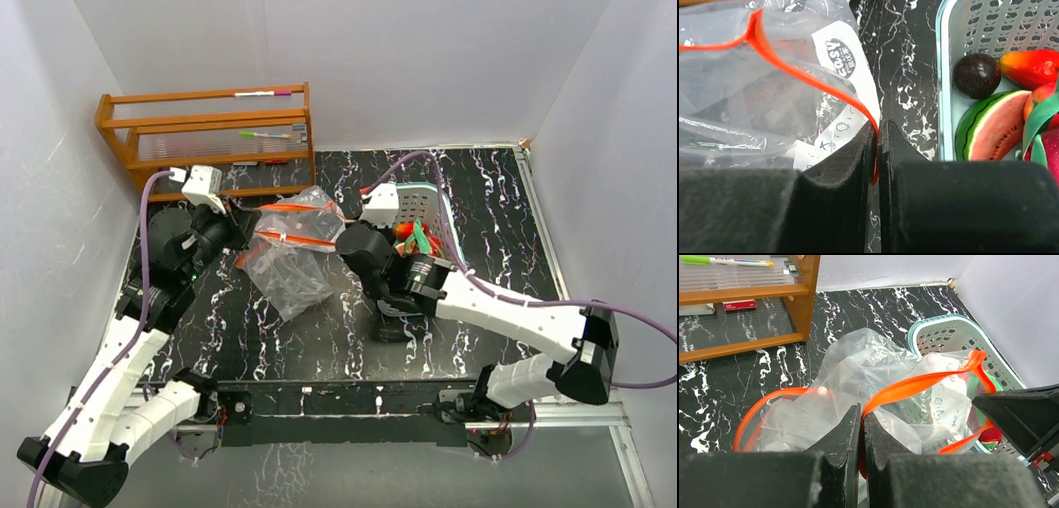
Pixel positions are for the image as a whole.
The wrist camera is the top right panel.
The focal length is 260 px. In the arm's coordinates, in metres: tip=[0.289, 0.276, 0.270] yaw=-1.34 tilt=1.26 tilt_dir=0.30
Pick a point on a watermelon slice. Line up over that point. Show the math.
Watermelon slice: pixel (993, 126)
Going straight down, the gripper lands at: (917, 168)
Offset right in the image ≈ 0.102 m
Offset up in the image ≈ 0.043 m
Image right, in the arm's axes = (cos(yaw), sin(yaw)) = (cos(-1.34), sin(-1.34)) = (0.229, -0.973)
Image up, in the arm's axes = (-sin(yaw), cos(yaw)) = (0.973, 0.229)
Move = offset right · image right + offset up · image up = 0.102 · (0.229, -0.973) + 0.043 · (0.973, 0.229) = (0.065, -0.089) m
Target = tip + move = (0.289, 0.276) + (0.065, -0.089) = (0.354, 0.187) m
Length of the move = √(0.065² + (-0.089)²) = 0.110 m
Already lined up (within 0.02 m)? 0.110 ≥ 0.02, so no
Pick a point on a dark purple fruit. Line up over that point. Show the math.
Dark purple fruit: pixel (977, 75)
Going straight down, the gripper lands at: (917, 168)
Offset right in the image ≈ 0.089 m
Offset up in the image ≈ 0.112 m
Image right, in the arm's axes = (cos(yaw), sin(yaw)) = (cos(-1.34), sin(-1.34)) = (0.229, -0.973)
Image up, in the arm's axes = (-sin(yaw), cos(yaw)) = (0.973, 0.229)
Move = offset right · image right + offset up · image up = 0.089 · (0.229, -0.973) + 0.112 · (0.973, 0.229) = (0.129, -0.061) m
Target = tip + move = (0.289, 0.276) + (0.129, -0.061) = (0.418, 0.215) m
Length of the move = √(0.129² + (-0.061)²) = 0.143 m
Already lined up (within 0.02 m)? 0.143 ≥ 0.02, so no
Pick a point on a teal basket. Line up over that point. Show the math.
Teal basket: pixel (946, 19)
Going straight down, the gripper lands at: (917, 168)
Offset right in the image ≈ 0.048 m
Offset up in the image ≈ 0.124 m
Image right, in the arm's axes = (cos(yaw), sin(yaw)) = (cos(-1.34), sin(-1.34)) = (0.229, -0.973)
Image up, in the arm's axes = (-sin(yaw), cos(yaw)) = (0.973, 0.229)
Move = offset right · image right + offset up · image up = 0.048 · (0.229, -0.973) + 0.124 · (0.973, 0.229) = (0.132, -0.018) m
Target = tip + move = (0.289, 0.276) + (0.132, -0.018) = (0.421, 0.258) m
Length of the move = √(0.132² + (-0.018)²) = 0.133 m
Already lined up (within 0.02 m)? 0.133 ≥ 0.02, so no
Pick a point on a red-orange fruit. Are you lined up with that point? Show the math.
Red-orange fruit: pixel (1031, 66)
Going straight down, the gripper lands at: (917, 168)
Offset right in the image ≈ 0.159 m
Offset up in the image ≈ 0.119 m
Image right, in the arm's axes = (cos(yaw), sin(yaw)) = (cos(-1.34), sin(-1.34)) = (0.229, -0.973)
Image up, in the arm's axes = (-sin(yaw), cos(yaw)) = (0.973, 0.229)
Move = offset right · image right + offset up · image up = 0.159 · (0.229, -0.973) + 0.119 · (0.973, 0.229) = (0.152, -0.127) m
Target = tip + move = (0.289, 0.276) + (0.152, -0.127) = (0.441, 0.149) m
Length of the move = √(0.152² + (-0.127)²) = 0.198 m
Lined up (within 0.02 m)? 0.198 ≥ 0.02, so no
